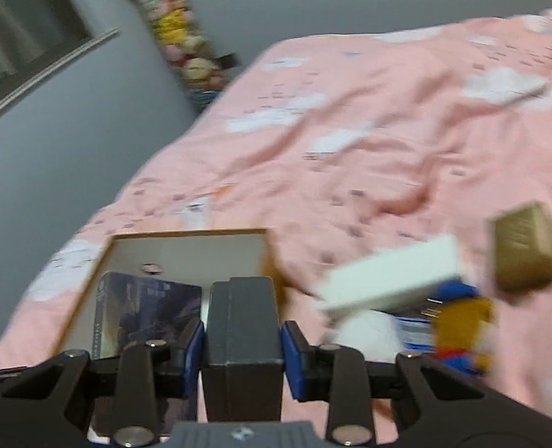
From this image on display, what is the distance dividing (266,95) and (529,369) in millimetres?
916

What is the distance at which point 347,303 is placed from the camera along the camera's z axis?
15.14 inches

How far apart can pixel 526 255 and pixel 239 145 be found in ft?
1.979

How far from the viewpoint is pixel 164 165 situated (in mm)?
808

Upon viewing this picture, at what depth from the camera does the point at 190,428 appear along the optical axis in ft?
0.184

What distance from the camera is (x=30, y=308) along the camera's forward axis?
45.0cm

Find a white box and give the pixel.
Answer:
[393,279]

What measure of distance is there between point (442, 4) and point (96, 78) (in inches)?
73.05

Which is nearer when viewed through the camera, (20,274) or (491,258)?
(491,258)

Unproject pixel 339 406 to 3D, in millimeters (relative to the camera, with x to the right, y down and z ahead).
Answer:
(14, 37, 69)

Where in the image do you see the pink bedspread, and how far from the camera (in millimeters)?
(398, 130), 574 millimeters

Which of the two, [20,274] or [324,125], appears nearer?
[324,125]

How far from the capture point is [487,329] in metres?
0.274

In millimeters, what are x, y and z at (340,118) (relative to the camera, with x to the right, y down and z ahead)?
(126, -204, 694)

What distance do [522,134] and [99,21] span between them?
6.705 feet

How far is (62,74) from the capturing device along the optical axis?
148.8 cm

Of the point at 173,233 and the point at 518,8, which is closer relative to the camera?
the point at 173,233

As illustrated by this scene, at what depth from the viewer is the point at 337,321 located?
39.8cm

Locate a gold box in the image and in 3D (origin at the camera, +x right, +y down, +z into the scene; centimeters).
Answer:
(524,254), at (21.1, 2.3, 26.2)

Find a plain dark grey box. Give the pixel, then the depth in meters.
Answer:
(243, 329), 0.127 meters

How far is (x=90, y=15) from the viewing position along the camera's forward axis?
5.343 feet
